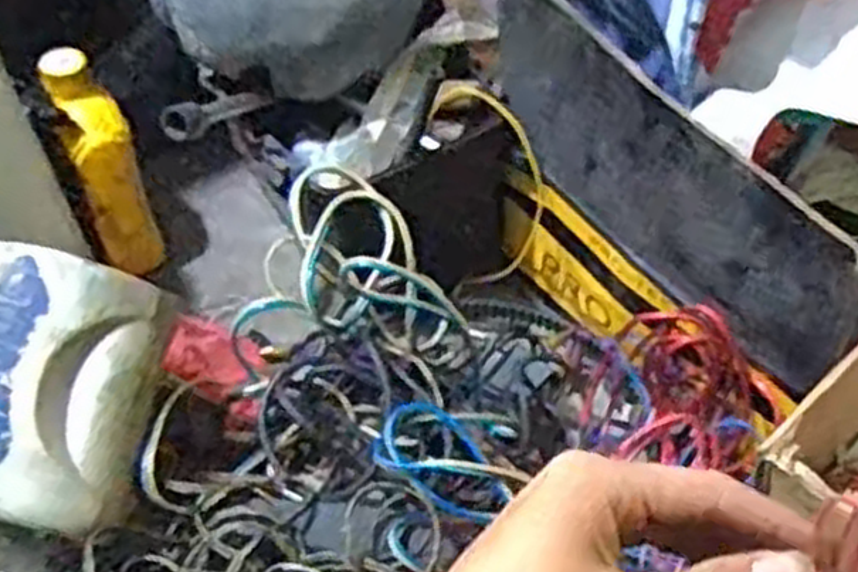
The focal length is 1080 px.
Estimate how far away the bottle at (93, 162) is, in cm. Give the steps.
Edges: (64, 47), (146, 276)
Physical size ≈ 23.1 cm
Size in pixels = √((146 − 64)² + (276 − 47)²) = 243 px
Depth = focal length × physical size ÷ size in pixels = 1080 × 23.1 ÷ 243 = 102.7 cm
